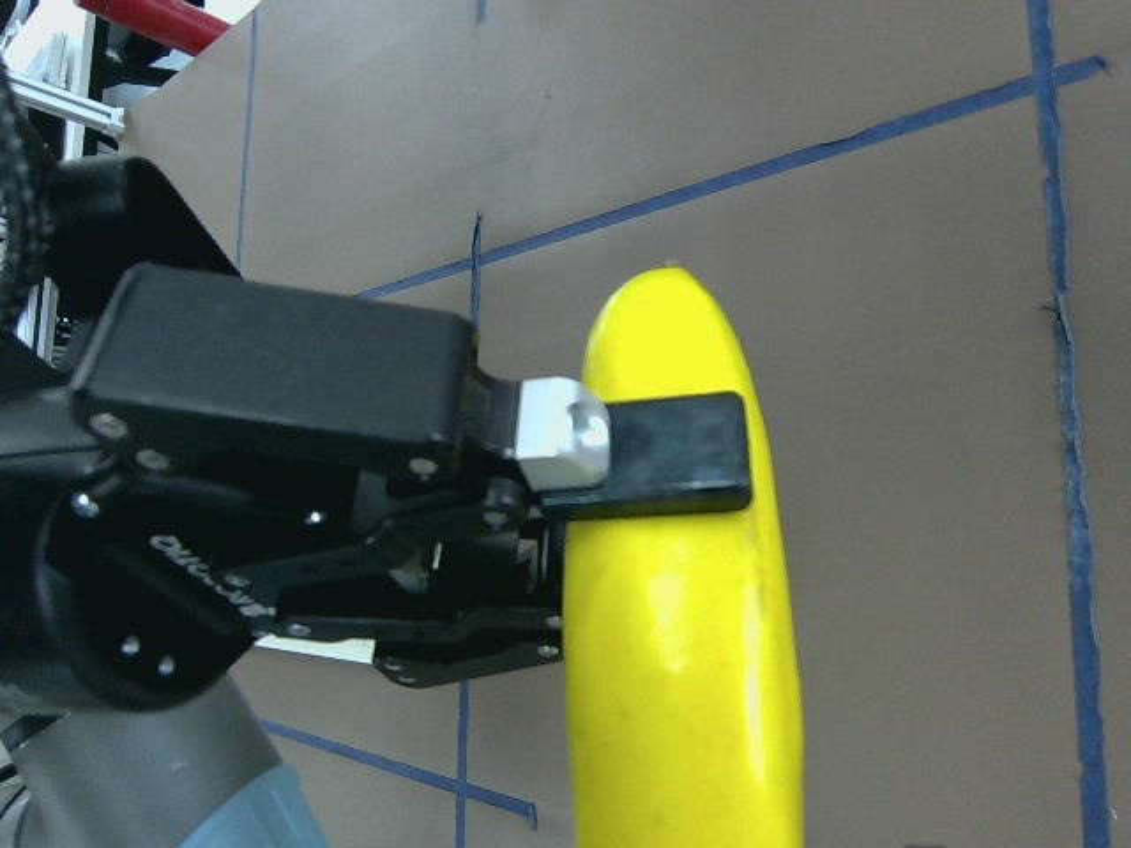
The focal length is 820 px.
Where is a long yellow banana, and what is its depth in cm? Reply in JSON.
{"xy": [681, 663], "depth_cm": 15.4}
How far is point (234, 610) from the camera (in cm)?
20.1
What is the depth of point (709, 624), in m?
0.16
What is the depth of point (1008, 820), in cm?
36.2
